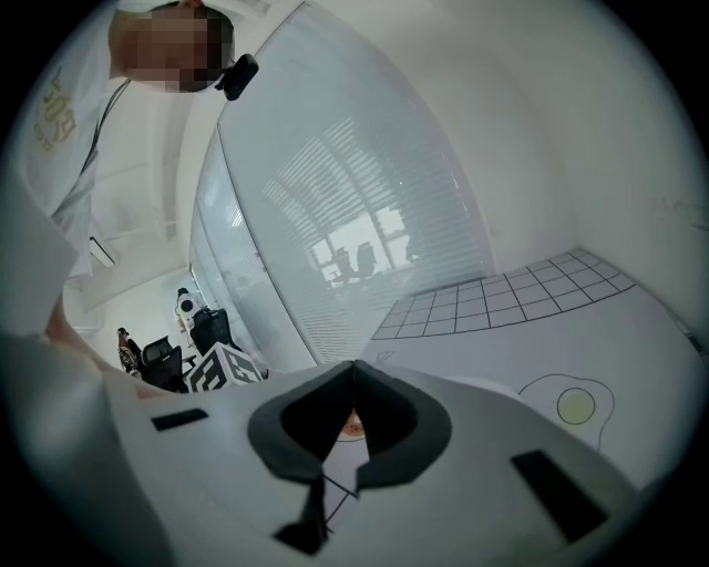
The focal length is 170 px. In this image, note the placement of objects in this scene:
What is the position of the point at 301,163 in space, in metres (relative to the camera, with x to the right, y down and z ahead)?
(-0.210, -0.481, 0.596)

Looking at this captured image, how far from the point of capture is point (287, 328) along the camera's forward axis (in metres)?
1.160

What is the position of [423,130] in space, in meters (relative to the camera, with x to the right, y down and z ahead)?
(0.202, -0.425, 0.360)

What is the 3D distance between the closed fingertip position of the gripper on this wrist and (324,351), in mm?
1040

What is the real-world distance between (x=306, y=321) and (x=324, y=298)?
277 mm

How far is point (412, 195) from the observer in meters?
0.458

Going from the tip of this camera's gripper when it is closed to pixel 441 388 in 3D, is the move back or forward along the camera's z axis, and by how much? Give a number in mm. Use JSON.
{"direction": "back", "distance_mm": 41}

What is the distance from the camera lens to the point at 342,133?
0.470m

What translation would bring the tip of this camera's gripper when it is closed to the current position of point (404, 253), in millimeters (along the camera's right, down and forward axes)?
(182, -142, 435)

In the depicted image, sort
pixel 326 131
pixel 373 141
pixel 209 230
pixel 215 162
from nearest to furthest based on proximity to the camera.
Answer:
pixel 373 141, pixel 326 131, pixel 215 162, pixel 209 230

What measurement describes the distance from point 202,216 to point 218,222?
58.1 centimetres

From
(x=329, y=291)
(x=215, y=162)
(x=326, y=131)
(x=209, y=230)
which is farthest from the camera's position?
(x=209, y=230)

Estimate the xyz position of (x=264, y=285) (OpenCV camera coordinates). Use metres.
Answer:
(-0.623, 0.040, 1.100)

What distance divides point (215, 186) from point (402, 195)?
150.0 cm

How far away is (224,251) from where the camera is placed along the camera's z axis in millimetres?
1315

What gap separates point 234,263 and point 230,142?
93.7cm

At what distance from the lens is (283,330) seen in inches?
47.71

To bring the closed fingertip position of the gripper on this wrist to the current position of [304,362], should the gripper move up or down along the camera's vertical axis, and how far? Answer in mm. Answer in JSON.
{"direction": "down", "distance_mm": 632}

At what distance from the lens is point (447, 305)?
39.7cm

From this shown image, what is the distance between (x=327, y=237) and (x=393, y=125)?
467 mm

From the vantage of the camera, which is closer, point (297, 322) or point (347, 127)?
point (347, 127)

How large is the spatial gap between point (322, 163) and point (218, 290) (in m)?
2.186

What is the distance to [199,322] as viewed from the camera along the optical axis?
4.566ft

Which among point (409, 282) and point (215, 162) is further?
point (215, 162)

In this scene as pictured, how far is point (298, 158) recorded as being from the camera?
59.5 centimetres

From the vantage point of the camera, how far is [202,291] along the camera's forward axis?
8.652 ft
